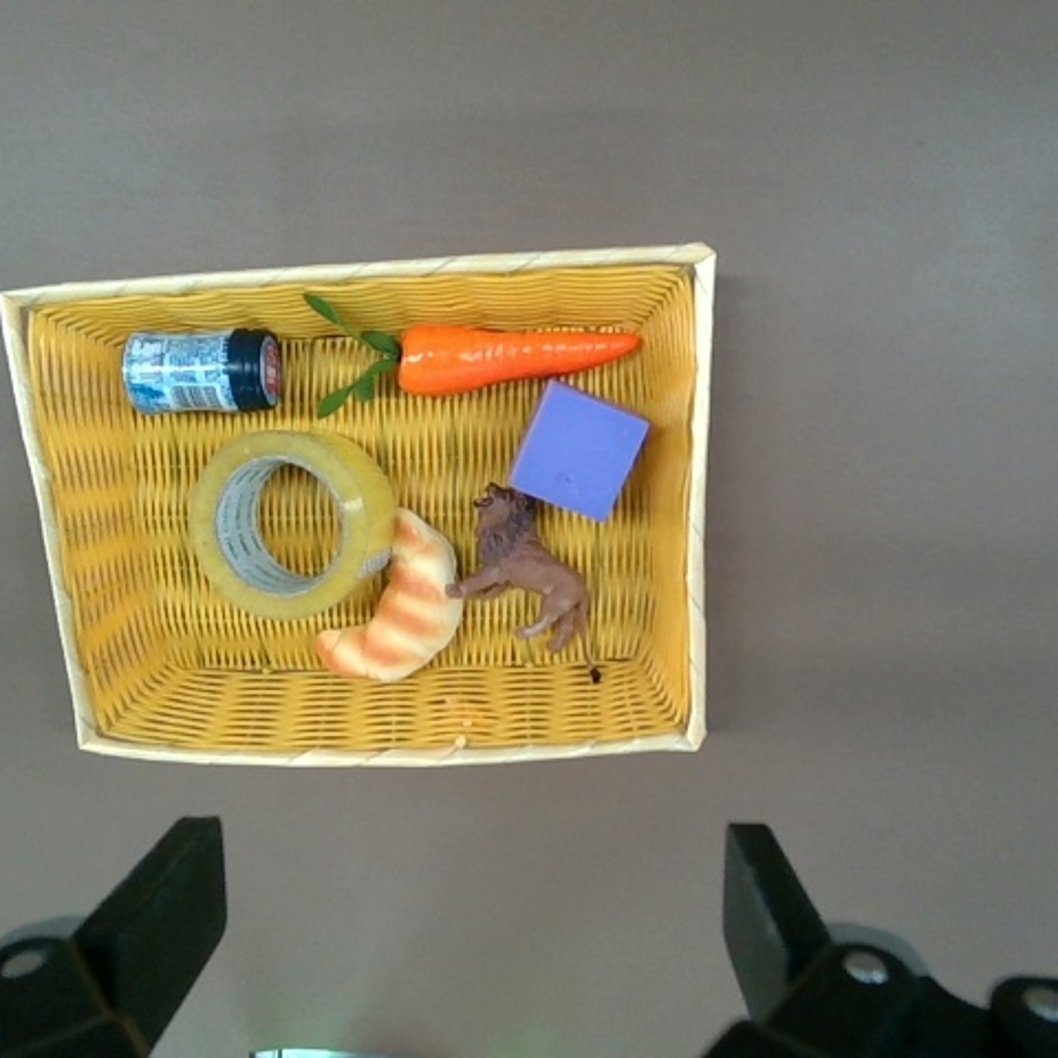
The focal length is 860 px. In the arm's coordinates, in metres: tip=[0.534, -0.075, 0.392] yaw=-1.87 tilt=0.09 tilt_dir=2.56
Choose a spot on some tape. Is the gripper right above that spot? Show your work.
Tape: pixel (236, 560)
Spot straight below the gripper: (530, 508)
Offset right in the image ≈ -0.175 m
Offset up in the image ≈ -0.027 m
Image right, in the arm's axes = (cos(yaw), sin(yaw)) = (cos(-1.87), sin(-1.87)) = (-0.295, -0.956)
Image up, in the arm's axes = (-sin(yaw), cos(yaw)) = (0.956, -0.295)
Move = offset right × image right + offset up × image up = -0.175 × (-0.295, -0.956) + (-0.027) × (0.956, -0.295) = (0.026, 0.175) m
Goal = tip + move = (0.534, -0.075) + (0.026, 0.175) = (0.560, 0.100) m
Distance to move = √(0.026² + 0.175²) = 0.177 m
Lined up (within 0.02 m)? 0.177 ≥ 0.02, so no
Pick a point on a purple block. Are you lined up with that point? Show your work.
Purple block: pixel (580, 446)
Spot straight below the gripper: (530, 508)
Offset right in the image ≈ 0.029 m
Offset up in the image ≈ 0.041 m
Image right, in the arm's axes = (cos(yaw), sin(yaw)) = (cos(-1.87), sin(-1.87)) = (-0.295, -0.956)
Image up, in the arm's axes = (-sin(yaw), cos(yaw)) = (0.956, -0.295)
Move = offset right × image right + offset up × image up = 0.029 × (-0.295, -0.956) + 0.041 × (0.956, -0.295) = (0.031, -0.040) m
Goal = tip + move = (0.534, -0.075) + (0.031, -0.040) = (0.565, -0.115) m
Distance to move = √(0.031² + (-0.040)²) = 0.051 m
Lined up (within 0.02 m)? 0.051 ≥ 0.02, so no
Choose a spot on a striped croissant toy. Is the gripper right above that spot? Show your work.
Striped croissant toy: pixel (413, 627)
Spot straight below the gripper: (530, 508)
Offset right in the image ≈ -0.073 m
Offset up in the image ≈ -0.074 m
Image right, in the arm's axes = (cos(yaw), sin(yaw)) = (cos(-1.87), sin(-1.87)) = (-0.295, -0.956)
Image up, in the arm's axes = (-sin(yaw), cos(yaw)) = (0.956, -0.295)
Move = offset right × image right + offset up × image up = -0.073 × (-0.295, -0.956) + (-0.074) × (0.956, -0.295) = (-0.049, 0.092) m
Goal = tip + move = (0.534, -0.075) + (-0.049, 0.092) = (0.485, 0.017) m
Distance to move = √((-0.049)² + 0.092²) = 0.104 m
Lined up (within 0.02 m)? 0.104 ≥ 0.02, so no
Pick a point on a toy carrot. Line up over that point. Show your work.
Toy carrot: pixel (437, 362)
Spot straight below the gripper: (530, 508)
Offset right in the image ≈ -0.052 m
Offset up in the image ≈ 0.088 m
Image right, in the arm's axes = (cos(yaw), sin(yaw)) = (cos(-1.87), sin(-1.87)) = (-0.295, -0.956)
Image up, in the arm's axes = (-sin(yaw), cos(yaw)) = (0.956, -0.295)
Move = offset right × image right + offset up × image up = -0.052 × (-0.295, -0.956) + 0.088 × (0.956, -0.295) = (0.099, 0.024) m
Goal = tip + move = (0.534, -0.075) + (0.099, 0.024) = (0.633, -0.051) m
Distance to move = √(0.099² + 0.024²) = 0.102 m
Lined up already (within 0.02 m)? 0.102 ≥ 0.02, so no
